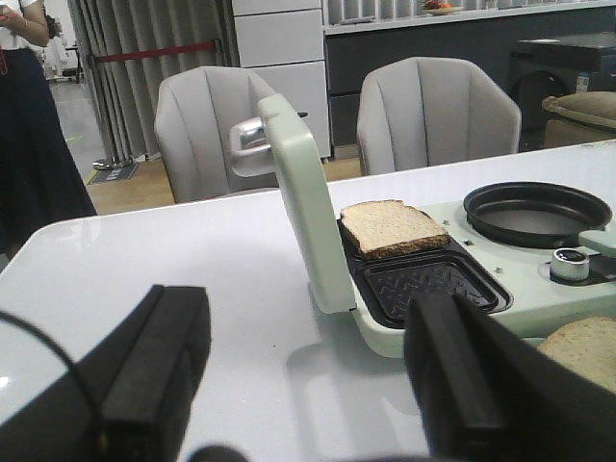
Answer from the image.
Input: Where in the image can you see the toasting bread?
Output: (390, 230)
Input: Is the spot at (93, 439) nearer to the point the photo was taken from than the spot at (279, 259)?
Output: Yes
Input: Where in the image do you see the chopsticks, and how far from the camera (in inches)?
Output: Not found
